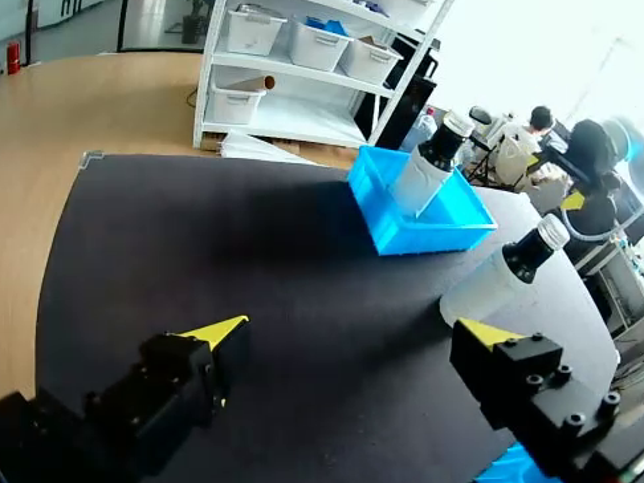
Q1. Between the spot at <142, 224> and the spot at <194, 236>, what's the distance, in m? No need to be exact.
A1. 0.07 meters

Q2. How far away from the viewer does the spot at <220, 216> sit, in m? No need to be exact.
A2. 0.34 meters

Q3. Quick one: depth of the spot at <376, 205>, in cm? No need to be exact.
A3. 38 centimeters

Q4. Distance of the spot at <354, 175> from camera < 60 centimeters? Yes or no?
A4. yes

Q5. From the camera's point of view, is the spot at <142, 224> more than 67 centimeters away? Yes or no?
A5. no

